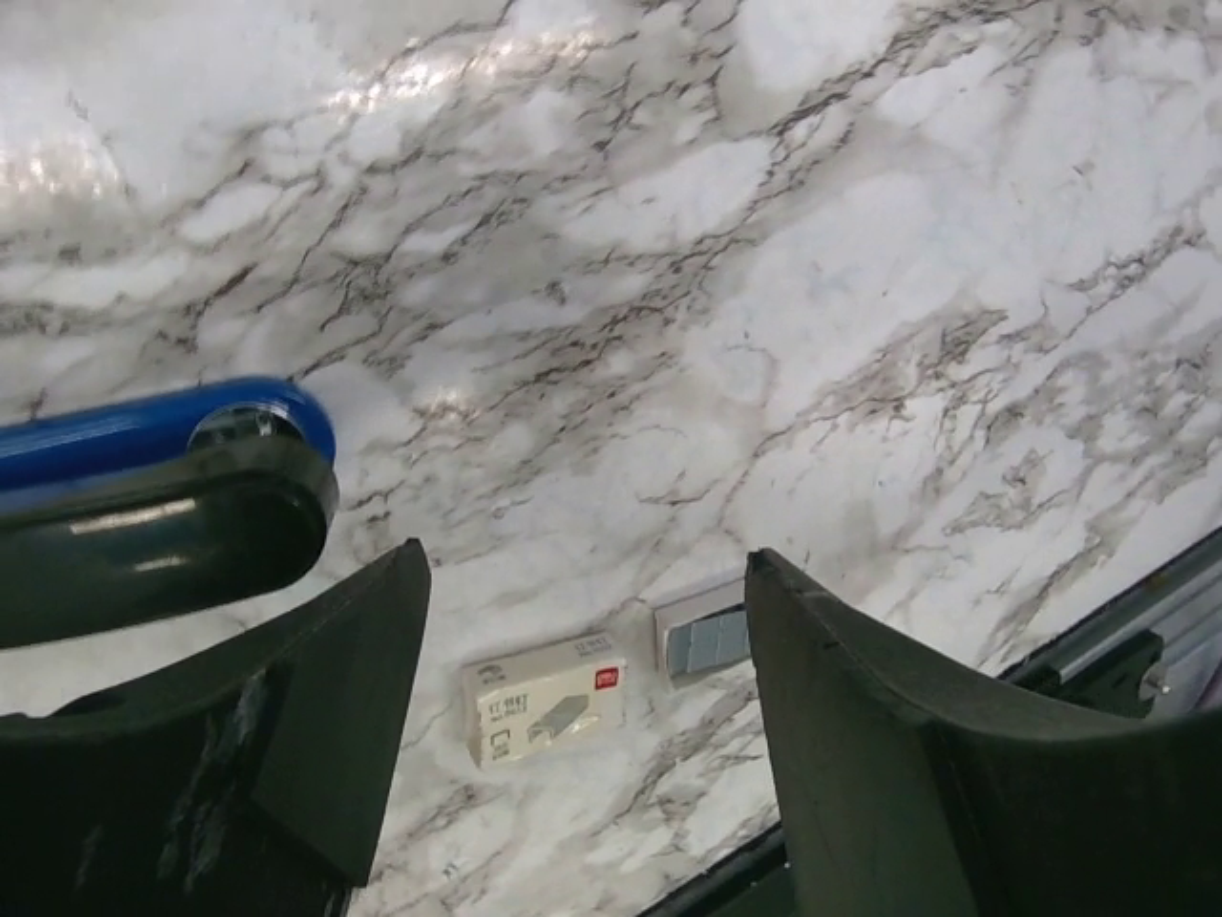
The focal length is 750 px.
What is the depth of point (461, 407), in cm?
21.8
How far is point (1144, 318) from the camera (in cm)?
36.5
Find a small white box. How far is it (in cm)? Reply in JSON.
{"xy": [554, 696], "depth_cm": 24.9}
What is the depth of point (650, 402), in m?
0.248
